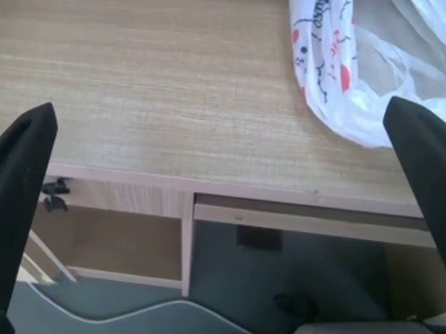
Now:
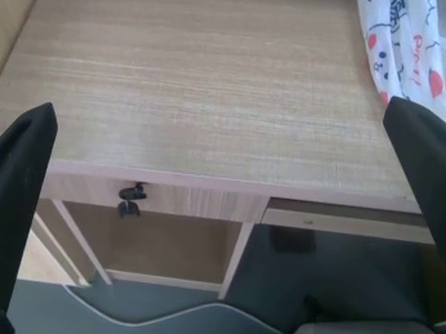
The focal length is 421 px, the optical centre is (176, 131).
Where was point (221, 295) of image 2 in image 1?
[184, 293]
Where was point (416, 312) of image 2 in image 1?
[380, 312]
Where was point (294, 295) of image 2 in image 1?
[258, 293]
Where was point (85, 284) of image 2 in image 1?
[50, 281]
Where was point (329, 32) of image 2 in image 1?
[261, 28]
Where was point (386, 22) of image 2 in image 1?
[308, 17]
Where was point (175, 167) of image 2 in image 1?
[90, 161]
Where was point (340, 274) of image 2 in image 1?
[306, 271]
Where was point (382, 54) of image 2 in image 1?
[303, 49]
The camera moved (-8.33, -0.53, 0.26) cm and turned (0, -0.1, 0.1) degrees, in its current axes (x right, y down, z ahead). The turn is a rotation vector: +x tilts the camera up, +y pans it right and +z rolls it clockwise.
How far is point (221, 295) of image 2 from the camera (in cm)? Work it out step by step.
Match in image 1: (184, 293)
Lens distortion: small
Corrected for the turn = (184, 293) rotated by (0, 0.1, -0.1) degrees = (185, 293)
Shift in x = 185 - 221 = -36 px
Pixels from centre = 185 - 176 = 9 px
Depth = (focal length * move right - pixels from centre * move ahead) / shift = (421 * (-8.33) - 9 * 0.26) / (-36) = (-3506.93 - 2.34) / (-36) = -3509.27 / (-36) = 97.5 cm
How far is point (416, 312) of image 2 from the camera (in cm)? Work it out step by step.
Match in image 1: (380, 312)
Lens distortion: too large to triangulate
Estimated depth ≈ 97.6 cm
